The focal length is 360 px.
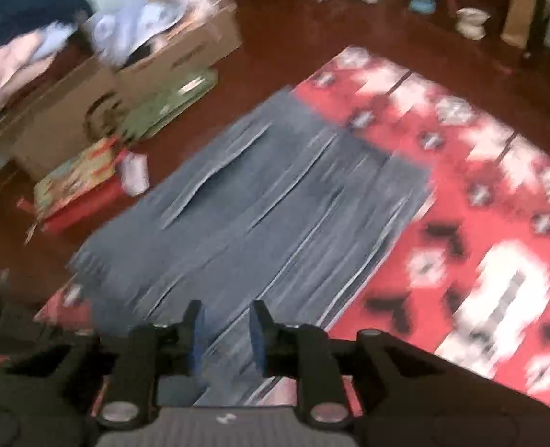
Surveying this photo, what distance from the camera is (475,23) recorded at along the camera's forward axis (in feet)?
3.628

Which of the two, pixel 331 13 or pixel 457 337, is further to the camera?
pixel 331 13

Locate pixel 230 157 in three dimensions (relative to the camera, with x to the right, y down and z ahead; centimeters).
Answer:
(-3.5, -5.3, 27.9)

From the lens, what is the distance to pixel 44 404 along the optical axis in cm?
4.7

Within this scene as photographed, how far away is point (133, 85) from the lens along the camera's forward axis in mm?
1050

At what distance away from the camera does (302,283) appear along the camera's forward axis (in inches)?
8.75

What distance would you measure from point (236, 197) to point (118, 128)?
3.453ft

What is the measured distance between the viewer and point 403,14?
1.302 metres

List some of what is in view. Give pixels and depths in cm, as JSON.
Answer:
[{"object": "jeans", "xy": [263, 204], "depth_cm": 25.3}, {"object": "blanket", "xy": [503, 219], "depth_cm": 25.5}]

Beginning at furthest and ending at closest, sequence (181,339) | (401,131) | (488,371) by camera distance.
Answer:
(401,131) > (488,371) > (181,339)

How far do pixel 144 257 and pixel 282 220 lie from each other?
0.341 ft

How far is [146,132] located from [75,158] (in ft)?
0.897

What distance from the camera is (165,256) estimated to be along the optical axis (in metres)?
0.243

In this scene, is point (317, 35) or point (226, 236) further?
point (317, 35)

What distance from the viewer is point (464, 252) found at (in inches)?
9.77

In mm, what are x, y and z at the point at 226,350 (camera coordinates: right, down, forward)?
(-28, 77, 205)

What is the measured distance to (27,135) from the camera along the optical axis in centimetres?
91.7

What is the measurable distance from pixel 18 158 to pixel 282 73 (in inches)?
38.39
